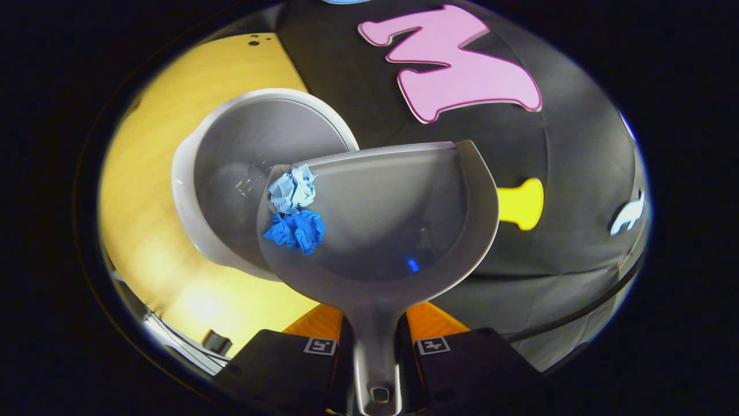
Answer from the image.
- So how far away from us is pixel (455, 160) in this picture?
- 15.7 centimeters.
- So how far away from us is pixel (330, 77) in this picture?
- 29.8 centimeters.
- So how far away from us is pixel (426, 334) in this picture?
- 7.4 centimeters.
- So how far away from us is pixel (414, 331) in this picture?
- 7.8 centimeters.
